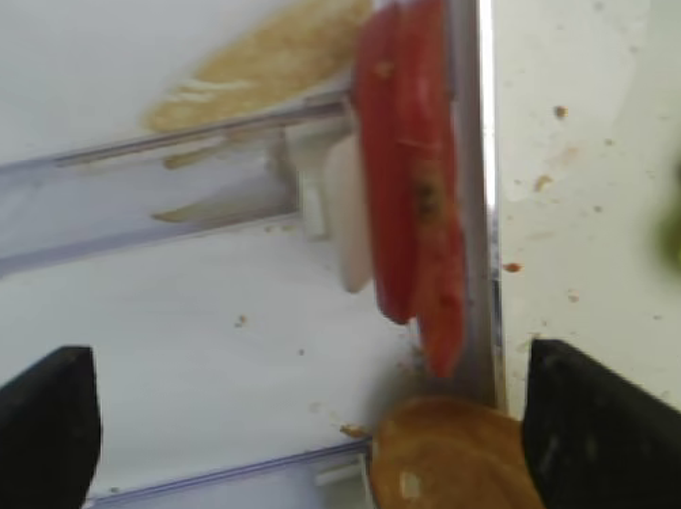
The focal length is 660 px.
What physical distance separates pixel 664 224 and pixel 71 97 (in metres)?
0.20

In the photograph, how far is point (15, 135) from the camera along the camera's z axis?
0.634ft

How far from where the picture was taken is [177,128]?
7.84 inches

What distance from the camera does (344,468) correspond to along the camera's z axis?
257 millimetres

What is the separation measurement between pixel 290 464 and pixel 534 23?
0.592ft

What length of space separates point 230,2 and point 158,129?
0.142 feet

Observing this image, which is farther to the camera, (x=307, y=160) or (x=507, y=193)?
(x=507, y=193)

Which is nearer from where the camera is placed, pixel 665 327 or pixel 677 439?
pixel 677 439

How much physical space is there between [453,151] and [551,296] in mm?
100

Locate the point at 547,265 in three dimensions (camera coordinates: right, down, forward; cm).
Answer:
(7.1, 0.4, 23.4)

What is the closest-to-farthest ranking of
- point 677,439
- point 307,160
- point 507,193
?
1. point 677,439
2. point 307,160
3. point 507,193

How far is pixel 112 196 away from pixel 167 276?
3.3 centimetres

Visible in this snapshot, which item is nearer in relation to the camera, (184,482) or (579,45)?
(579,45)

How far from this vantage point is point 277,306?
230 millimetres

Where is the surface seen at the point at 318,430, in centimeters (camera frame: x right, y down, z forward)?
(-0.8, 6.7, 25.7)

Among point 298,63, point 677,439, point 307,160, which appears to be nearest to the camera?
point 677,439

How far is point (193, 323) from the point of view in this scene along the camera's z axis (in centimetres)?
22.9

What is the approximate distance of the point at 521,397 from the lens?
25.8cm

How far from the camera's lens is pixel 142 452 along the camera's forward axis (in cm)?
25.1

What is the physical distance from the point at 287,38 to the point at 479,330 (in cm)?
12.2

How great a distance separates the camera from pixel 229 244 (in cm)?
21.7

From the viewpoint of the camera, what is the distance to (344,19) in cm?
19.1

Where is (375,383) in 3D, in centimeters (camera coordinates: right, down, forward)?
(1.3, 4.8, 25.0)
